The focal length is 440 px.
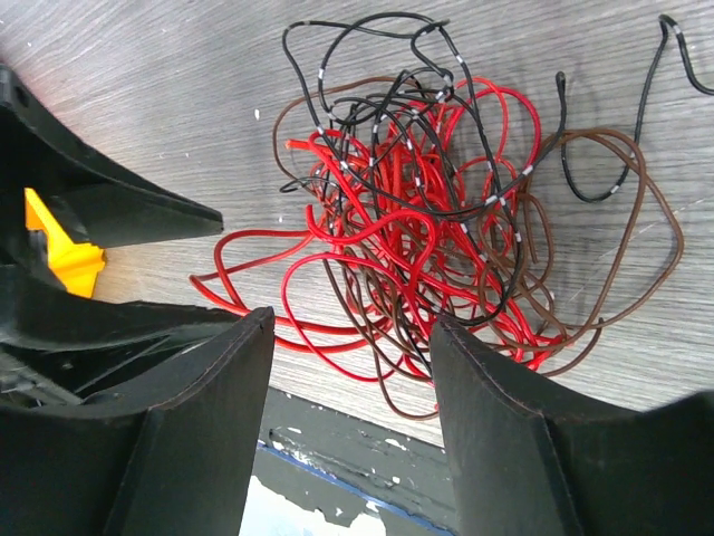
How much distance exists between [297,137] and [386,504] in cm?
23.6

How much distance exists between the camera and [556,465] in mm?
56

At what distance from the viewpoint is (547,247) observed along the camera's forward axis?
177 millimetres

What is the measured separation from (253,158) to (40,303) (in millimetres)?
155

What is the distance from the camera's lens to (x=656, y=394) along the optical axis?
0.554 feet

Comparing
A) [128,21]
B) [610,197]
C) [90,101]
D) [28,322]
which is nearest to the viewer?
[28,322]

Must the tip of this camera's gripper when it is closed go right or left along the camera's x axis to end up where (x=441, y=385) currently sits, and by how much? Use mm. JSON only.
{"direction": "right", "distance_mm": 27}

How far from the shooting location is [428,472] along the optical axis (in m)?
0.26

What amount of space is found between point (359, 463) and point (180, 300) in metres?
0.20

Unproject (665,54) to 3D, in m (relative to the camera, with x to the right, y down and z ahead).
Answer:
(0.097, -0.068, 0.137)

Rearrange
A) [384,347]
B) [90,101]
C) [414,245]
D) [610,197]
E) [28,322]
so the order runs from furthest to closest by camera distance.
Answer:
[90,101]
[384,347]
[414,245]
[610,197]
[28,322]

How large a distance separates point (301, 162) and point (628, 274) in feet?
0.55

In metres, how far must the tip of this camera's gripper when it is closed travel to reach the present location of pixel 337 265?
0.10

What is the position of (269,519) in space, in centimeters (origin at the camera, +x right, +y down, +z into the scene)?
(-8.0, 22.5, 38.6)

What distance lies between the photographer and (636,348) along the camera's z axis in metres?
0.17

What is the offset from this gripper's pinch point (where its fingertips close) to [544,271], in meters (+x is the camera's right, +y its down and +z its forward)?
(0.078, -0.016, 0.025)

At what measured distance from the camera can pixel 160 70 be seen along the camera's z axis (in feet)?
0.96

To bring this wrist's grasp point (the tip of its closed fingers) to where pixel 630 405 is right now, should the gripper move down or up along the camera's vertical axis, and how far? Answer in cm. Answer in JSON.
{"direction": "down", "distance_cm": 3.8}

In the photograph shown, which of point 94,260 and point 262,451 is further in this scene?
point 94,260

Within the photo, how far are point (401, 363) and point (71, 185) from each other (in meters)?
0.18

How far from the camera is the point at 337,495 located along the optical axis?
313 millimetres

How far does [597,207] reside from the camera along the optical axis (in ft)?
0.53

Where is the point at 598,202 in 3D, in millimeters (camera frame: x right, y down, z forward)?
(89, -24, 161)

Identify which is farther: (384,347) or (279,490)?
(279,490)

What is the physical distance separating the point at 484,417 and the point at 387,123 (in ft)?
0.49

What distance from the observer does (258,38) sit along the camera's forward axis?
23.3 cm

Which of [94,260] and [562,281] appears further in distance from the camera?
[94,260]
